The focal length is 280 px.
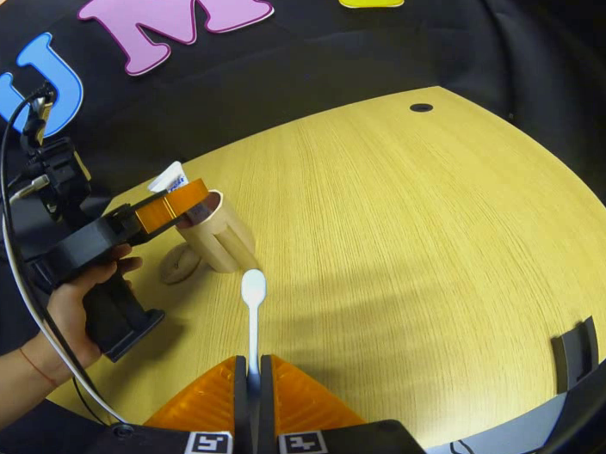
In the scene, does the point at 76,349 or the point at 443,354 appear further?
the point at 443,354

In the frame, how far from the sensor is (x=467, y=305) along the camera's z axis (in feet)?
0.734

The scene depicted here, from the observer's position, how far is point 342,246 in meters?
0.331

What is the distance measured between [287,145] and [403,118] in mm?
261

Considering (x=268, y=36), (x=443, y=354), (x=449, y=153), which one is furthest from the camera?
(x=268, y=36)

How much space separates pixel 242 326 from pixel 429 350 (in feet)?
0.665

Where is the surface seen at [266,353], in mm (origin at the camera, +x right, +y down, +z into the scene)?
(-33, 148, 255)

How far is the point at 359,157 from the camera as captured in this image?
0.456 meters

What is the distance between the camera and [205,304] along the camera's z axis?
1.082ft

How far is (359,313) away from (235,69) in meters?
0.589

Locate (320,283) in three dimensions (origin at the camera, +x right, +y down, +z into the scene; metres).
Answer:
(0.021, 0.071, 0.303)

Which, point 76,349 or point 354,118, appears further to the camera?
point 354,118

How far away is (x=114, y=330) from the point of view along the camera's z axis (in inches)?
7.17

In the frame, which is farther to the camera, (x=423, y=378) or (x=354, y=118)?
(x=354, y=118)

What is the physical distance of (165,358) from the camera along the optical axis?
28.0 centimetres

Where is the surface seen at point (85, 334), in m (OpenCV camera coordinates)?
(-0.174, 0.102, 0.159)

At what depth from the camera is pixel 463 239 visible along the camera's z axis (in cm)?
27.8

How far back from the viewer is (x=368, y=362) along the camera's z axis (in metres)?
0.219

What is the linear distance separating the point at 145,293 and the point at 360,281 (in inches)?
13.27

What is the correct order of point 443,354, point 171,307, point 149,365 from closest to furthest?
point 443,354 → point 149,365 → point 171,307

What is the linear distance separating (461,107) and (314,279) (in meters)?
0.529

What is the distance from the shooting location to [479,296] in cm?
22.5
